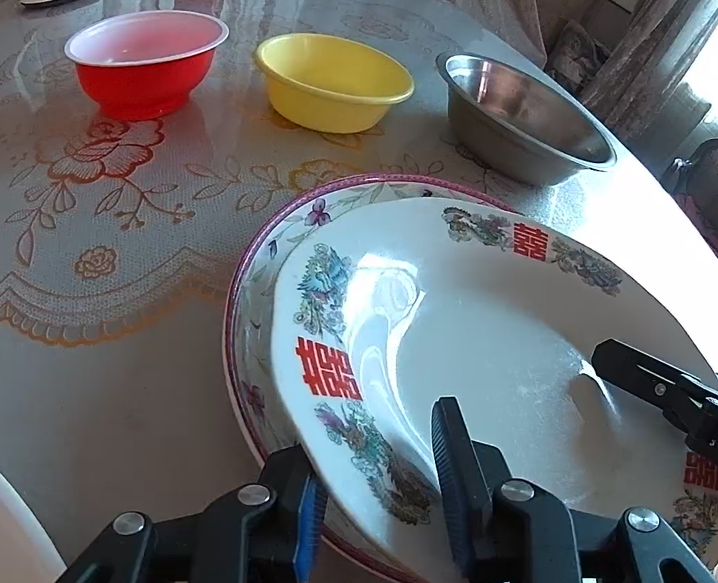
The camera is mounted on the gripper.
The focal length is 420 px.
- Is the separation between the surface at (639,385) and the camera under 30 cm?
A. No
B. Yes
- B
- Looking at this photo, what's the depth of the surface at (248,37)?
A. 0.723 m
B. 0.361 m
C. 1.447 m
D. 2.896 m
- B
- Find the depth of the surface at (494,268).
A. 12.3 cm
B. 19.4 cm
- B
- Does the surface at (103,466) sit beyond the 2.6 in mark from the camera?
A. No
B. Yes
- B
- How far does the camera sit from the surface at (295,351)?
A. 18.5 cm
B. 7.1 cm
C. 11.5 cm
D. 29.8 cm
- C
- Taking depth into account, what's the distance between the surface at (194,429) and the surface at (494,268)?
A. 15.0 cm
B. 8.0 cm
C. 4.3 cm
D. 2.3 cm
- A
